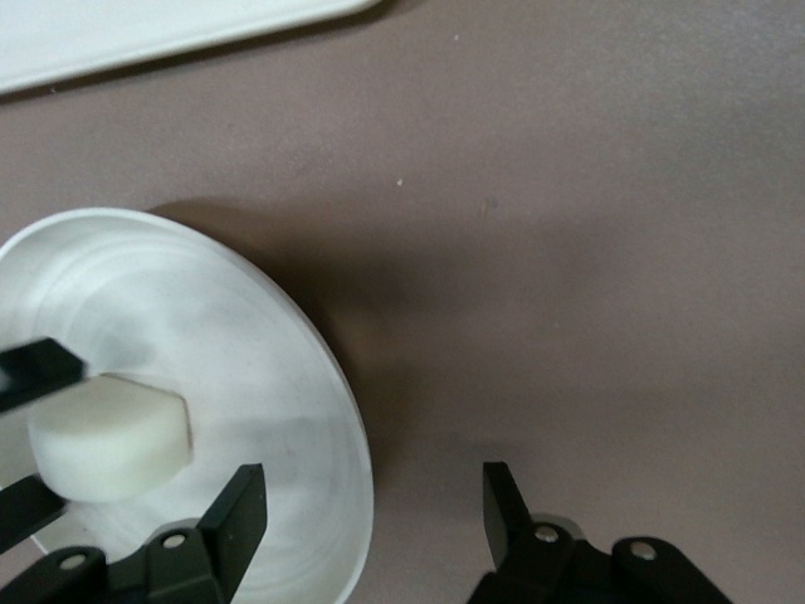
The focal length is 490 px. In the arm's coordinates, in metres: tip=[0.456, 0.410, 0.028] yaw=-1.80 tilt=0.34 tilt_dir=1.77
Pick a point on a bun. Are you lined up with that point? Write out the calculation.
Bun: pixel (107, 439)
Going straight down, the gripper lands at: (397, 443)
Error right in the image ≈ -0.105 m
Error up in the image ≈ 0.004 m
Image right, in the arm's axes = (cos(yaw), sin(yaw)) = (cos(-1.80), sin(-1.80)) = (-0.227, -0.974)
Image up, in the arm's axes = (-sin(yaw), cos(yaw)) = (0.974, -0.227)
Move = error right × image right + error up × image up = -0.105 × (-0.227, -0.974) + 0.004 × (0.974, -0.227) = (0.028, 0.101) m
Target = tip + move = (0.456, 0.410) + (0.028, 0.101) = (0.484, 0.511) m
Distance to move = √(0.028² + 0.101²) = 0.105 m
Lined up (within 0.02 m)? 0.105 ≥ 0.02, so no
